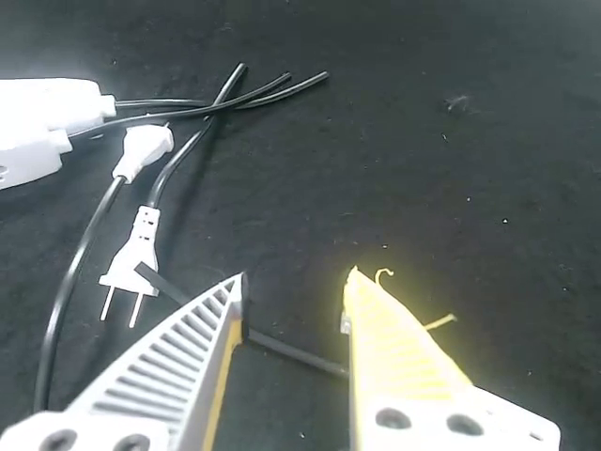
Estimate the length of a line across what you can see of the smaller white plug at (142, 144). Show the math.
Actual size ≈ 3.5 cm
Edge pixels: (114, 167), (166, 126)
Size in pixels = √((166 - 114)² + (167 - 126)²) = 66 px
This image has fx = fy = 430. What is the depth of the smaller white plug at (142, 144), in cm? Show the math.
Distance = focal length × actual size / size in pixels = 430 × 3.5 / 66 = 22.8 cm
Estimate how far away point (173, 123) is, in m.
0.233
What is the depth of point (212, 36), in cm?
28.3
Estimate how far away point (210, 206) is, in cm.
21.9
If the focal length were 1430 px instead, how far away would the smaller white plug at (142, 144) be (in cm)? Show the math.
Distance = focal length × actual size / size in pixels = 1430 × 3.5 / 66 = 75.8 cm
